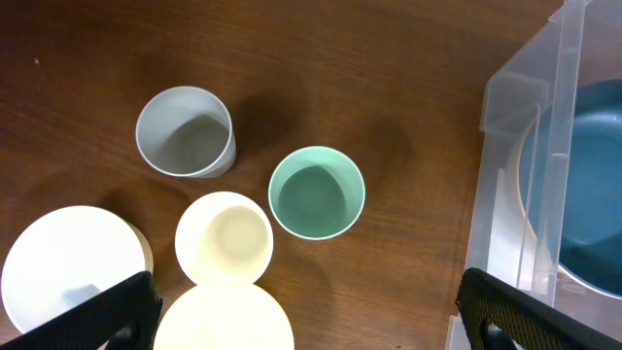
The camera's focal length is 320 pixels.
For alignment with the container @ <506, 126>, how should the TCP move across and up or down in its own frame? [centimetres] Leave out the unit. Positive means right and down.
[+21.5, +3.1]
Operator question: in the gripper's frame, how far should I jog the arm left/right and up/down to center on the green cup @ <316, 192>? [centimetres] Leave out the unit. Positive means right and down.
[+0.5, +9.2]
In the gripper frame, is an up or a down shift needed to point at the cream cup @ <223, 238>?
down
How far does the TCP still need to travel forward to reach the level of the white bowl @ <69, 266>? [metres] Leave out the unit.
0.169
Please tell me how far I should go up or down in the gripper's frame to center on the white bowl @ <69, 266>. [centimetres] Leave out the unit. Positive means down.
+14.7
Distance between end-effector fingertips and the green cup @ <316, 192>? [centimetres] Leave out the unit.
24.4
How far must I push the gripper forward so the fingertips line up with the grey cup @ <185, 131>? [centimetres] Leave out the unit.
24.4
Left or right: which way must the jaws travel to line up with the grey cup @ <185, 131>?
left
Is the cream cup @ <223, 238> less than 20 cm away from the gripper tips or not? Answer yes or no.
No.
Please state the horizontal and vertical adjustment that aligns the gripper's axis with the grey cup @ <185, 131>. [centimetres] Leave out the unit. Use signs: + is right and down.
[-13.1, +3.1]
